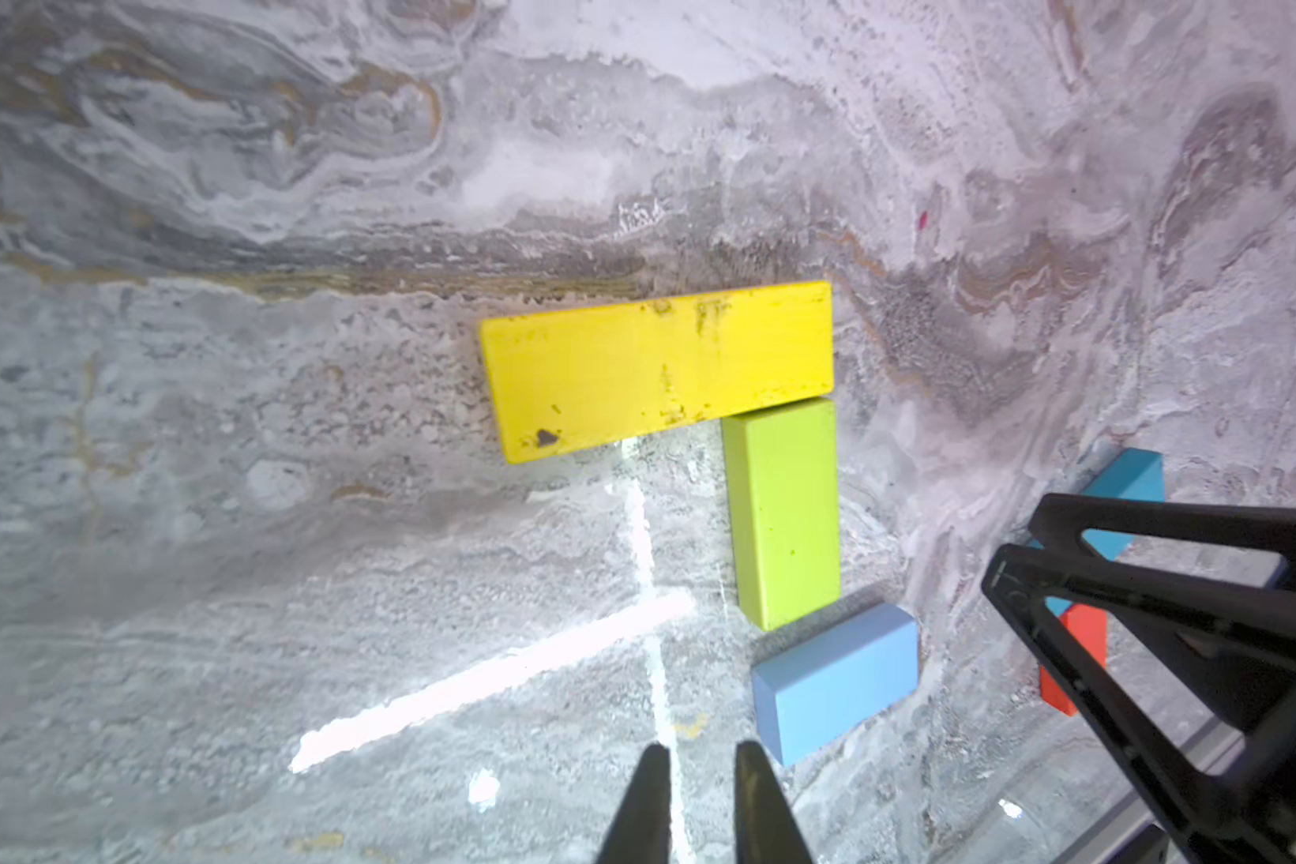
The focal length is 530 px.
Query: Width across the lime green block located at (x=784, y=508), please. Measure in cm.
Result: 3.3 centimetres wide.
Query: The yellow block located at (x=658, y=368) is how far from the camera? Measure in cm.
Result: About 12.5 centimetres from the camera.
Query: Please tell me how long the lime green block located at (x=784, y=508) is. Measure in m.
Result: Around 0.061 metres, longest side.
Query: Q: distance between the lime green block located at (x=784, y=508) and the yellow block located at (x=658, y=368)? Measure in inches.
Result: Roughly 2.1 inches in a straight line.
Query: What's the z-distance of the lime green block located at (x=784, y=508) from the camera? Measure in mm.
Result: Depth: 150 millimetres.
